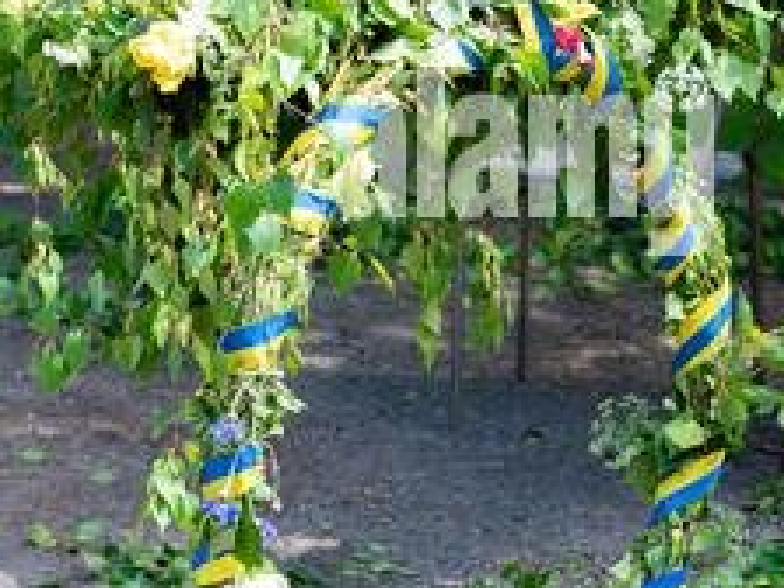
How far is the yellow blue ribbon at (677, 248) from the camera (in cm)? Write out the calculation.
Endpoints: (674, 210), (674, 279)
Physical size ≈ 9.8 cm
Size in pixels = 279 - 210 = 69 px
Focal length ≈ 2630 px
Distance from the camera = focal length × physical size / size in pixels = 2630 × 9.8 / 69 = 373.5 cm
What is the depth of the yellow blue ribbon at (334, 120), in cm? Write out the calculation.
Endpoints: (292, 140), (384, 111)
Physical size ≈ 12.1 cm
Size in pixels = √((384 - 292)² + (140 - 111)²) = 96 px
Distance from the camera = focal length × physical size / size in pixels = 2630 × 12.1 / 96 = 331.5 cm
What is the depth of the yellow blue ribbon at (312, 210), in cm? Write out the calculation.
Endpoints: (290, 208), (338, 208)
Physical size ≈ 5.9 cm
Size in pixels = 338 - 290 = 48 px
Distance from the camera = focal length × physical size / size in pixels = 2630 × 5.9 / 48 = 323.3 cm
